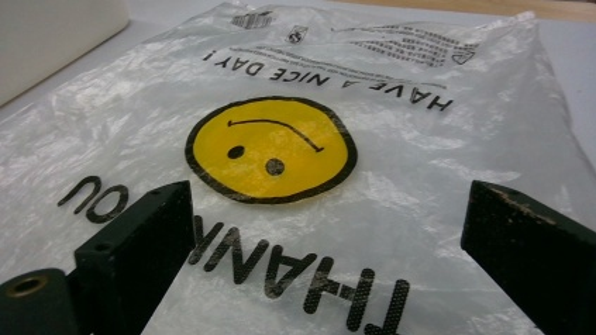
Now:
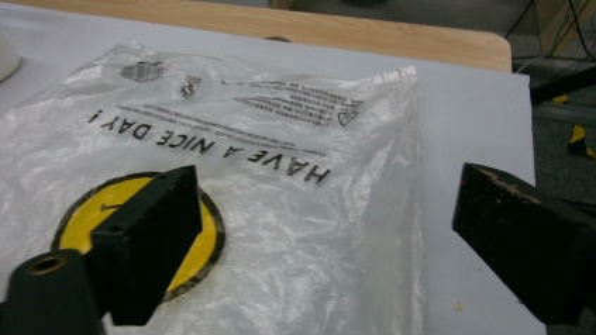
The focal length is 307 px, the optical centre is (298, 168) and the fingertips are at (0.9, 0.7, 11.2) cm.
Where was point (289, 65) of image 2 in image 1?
[395, 15]
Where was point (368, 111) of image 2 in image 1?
[484, 53]
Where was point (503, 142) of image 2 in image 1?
out of view
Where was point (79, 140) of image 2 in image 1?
[195, 74]
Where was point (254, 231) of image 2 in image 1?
[383, 146]
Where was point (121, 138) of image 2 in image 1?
[235, 74]
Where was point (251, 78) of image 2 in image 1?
[360, 25]
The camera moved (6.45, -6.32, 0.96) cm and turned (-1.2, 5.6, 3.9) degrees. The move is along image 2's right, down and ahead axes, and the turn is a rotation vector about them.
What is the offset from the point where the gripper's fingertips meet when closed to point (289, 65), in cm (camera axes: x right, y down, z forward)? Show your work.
In image 1: (395, 15)
Lens distortion: small
With the camera's turn undone = (395, 15) rotated by (1.2, -5.6, -3.9) degrees = (353, 6)
Disparity in x = 353 - 289 = 64 px
Pixels from centre = 353 - 298 = 55 px
Depth = (focal length * move right - pixels from centre * move ahead) / disparity = (307 * 6.45 - 55 * 0.96) / 64 = (1980.15 - 52.8) / 64 = 1927.35 / 64 = 30.1 cm
Right of the camera = (x - centre x) * depth / focal length = (289 - 298) * 30.1 / 307 = -0.9 cm
Down from the camera = (y - centre y) * depth / focal length = (65 - 168) * 30.1 / 307 = -10.1 cm
From the fingertips = (right, down, depth) - fingertips = (-0.9, -10.1, 30.1) - (0.9, 0.7, 11.2) = (-1.8, -10.8, 18.9) cm
Would the fingertips close on that exact spot? no
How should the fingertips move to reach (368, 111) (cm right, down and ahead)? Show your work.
In image 1: (484, 53)
Lens distortion: small
With the camera's turn undone = (484, 53) rotated by (1.2, -5.6, -3.9) degrees = (439, 41)
Disparity in x = 439 - 368 = 71 px
Pixels from centre = 439 - 298 = 141 px
Depth = (focal length * move right - pixels from centre * move ahead) / disparity = (307 * 6.45 - 141 * 0.96) / 71 = (1980.15 - 135.36) / 71 = 1844.79 / 71 = 26.0 cm
Right of the camera = (x - centre x) * depth / focal length = (368 - 298) * 26.0 / 307 = 5.9 cm
Down from the camera = (y - centre y) * depth / focal length = (111 - 168) * 26.0 / 307 = -4.8 cm
From the fingertips = (right, down, depth) - fingertips = (5.9, -4.8, 26.0) - (0.9, 0.7, 11.2) = (5.0, -5.5, 14.8) cm
Would the fingertips close on that exact spot? no
